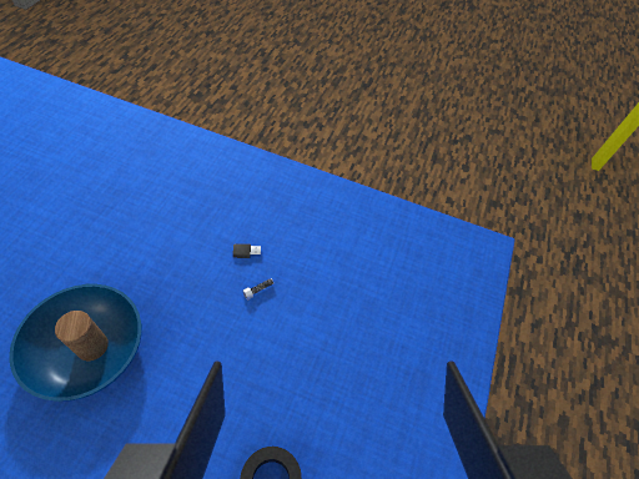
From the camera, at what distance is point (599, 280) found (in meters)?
1.497

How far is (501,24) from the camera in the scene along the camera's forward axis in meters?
2.370

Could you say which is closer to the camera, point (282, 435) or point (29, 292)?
point (282, 435)

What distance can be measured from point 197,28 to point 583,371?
83.42 inches

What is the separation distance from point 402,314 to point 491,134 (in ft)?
5.260

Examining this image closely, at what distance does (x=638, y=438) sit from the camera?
1213 millimetres

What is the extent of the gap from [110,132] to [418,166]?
131.1 cm

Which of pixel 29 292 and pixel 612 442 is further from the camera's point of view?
pixel 612 442

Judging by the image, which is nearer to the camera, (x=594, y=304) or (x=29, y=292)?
(x=29, y=292)

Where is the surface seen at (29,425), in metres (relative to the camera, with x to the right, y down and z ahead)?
(-0.262, 0.169, 0.399)

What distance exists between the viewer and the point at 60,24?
6.696ft

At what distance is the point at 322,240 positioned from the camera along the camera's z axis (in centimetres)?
53.9

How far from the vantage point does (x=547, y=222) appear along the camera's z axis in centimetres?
161.9

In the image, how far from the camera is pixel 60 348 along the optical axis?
1.431 ft

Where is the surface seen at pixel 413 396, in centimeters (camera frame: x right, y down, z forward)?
(9.5, 15.7, 44.3)

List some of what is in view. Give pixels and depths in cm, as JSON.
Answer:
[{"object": "bowl", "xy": [63, 367], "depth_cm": 42.6}, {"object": "plug", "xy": [246, 251], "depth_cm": 51.3}, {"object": "cylinder", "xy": [81, 336], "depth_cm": 39.2}, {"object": "bolt", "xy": [256, 288], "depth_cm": 48.5}]

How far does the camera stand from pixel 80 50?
1947 millimetres

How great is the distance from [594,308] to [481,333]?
1.190m
